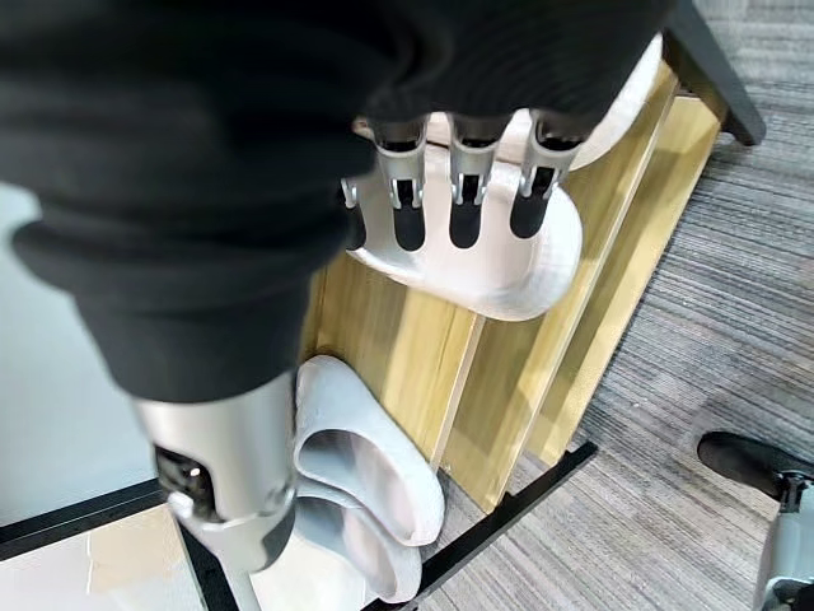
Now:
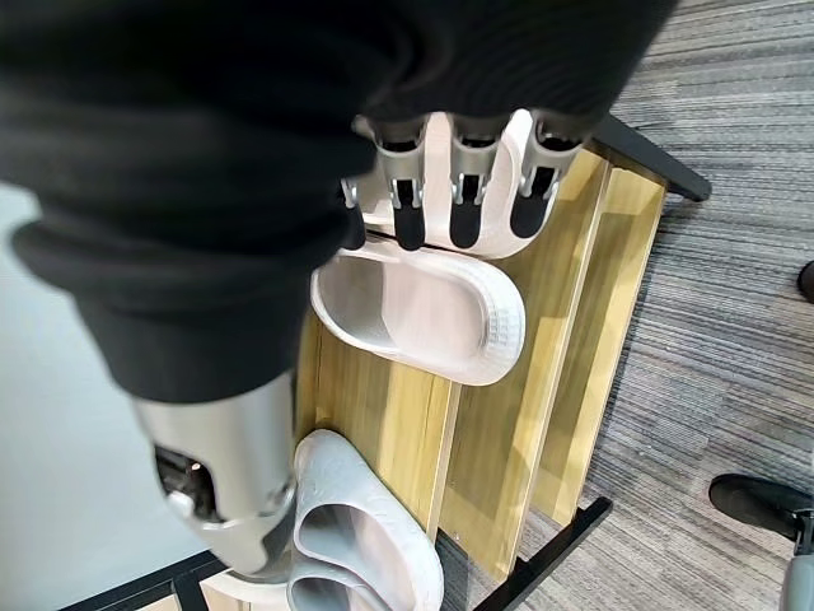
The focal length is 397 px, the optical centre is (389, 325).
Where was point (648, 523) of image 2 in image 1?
[630, 470]
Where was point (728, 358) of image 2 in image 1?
[745, 318]
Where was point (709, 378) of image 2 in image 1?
[720, 337]
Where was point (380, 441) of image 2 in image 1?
[388, 371]
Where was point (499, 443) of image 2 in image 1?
[503, 383]
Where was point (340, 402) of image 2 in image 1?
[345, 329]
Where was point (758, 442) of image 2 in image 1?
[758, 404]
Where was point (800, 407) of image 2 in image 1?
[808, 374]
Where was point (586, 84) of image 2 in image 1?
on the gripper
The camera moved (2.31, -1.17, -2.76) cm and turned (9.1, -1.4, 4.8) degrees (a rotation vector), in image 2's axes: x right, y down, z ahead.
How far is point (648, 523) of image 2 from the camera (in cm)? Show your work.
Same point in image 1: (630, 470)
Lens distortion: small
With the camera's turn undone = (630, 470) rotated by (-9.1, 1.4, -4.8) degrees = (677, 526)
Shift in x = 677 - 648 = 29 px
Pixels from centre = 677 - 389 = 288 px
Depth = (focal length · move right - pixels from centre · move ahead) / shift = (397 · 2.31 - 288 · (-2.76)) / 29 = (917.07 - (-794.88)) / 29 = 1711.95 / 29 = 59.0 cm
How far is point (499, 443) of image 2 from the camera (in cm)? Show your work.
Same point in image 1: (503, 383)
Lens distortion: small
With the camera's turn undone = (503, 383) rotated by (-9.1, 1.4, -4.8) degrees = (525, 439)
Shift in x = 525 - 499 = 26 px
Pixels from centre = 525 - 389 = 136 px
Depth = (focal length · move right - pixels from centre · move ahead) / shift = (397 · 2.31 - 136 · (-2.76)) / 26 = (917.07 - (-375.36)) / 26 = 1292.43 / 26 = 49.7 cm
